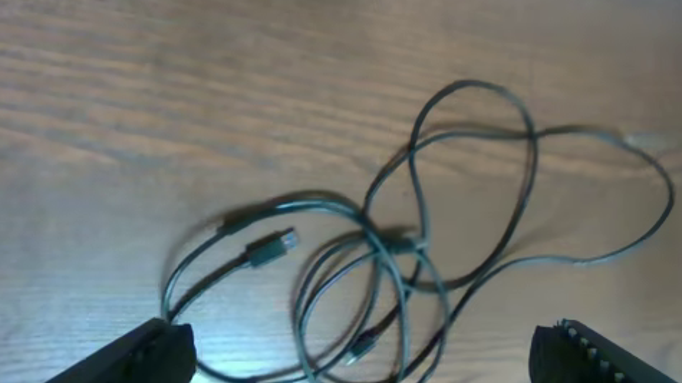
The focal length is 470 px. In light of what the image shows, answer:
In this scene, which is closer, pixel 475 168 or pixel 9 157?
pixel 9 157

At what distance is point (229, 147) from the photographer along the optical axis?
13.49 inches

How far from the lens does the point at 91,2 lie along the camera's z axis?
311 mm

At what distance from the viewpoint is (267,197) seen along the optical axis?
35.2 cm

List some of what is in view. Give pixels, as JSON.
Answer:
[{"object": "cables", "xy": [405, 247]}]

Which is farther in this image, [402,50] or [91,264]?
[402,50]

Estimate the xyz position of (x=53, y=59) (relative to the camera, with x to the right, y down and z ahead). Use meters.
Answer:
(-0.183, -0.085, 0.305)

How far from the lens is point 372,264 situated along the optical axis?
38.2 centimetres

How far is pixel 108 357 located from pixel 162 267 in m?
0.266

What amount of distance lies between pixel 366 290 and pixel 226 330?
0.368ft

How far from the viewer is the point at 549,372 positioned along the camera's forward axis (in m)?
0.100

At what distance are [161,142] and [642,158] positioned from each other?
1.572 feet

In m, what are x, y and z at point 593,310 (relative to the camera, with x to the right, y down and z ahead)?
(0.260, 0.122, 0.465)

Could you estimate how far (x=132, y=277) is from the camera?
1.059ft

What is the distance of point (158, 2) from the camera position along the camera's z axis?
32.5cm

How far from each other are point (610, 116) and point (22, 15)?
0.514 m

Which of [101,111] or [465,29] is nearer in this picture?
[101,111]

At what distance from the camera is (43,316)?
30.6 centimetres
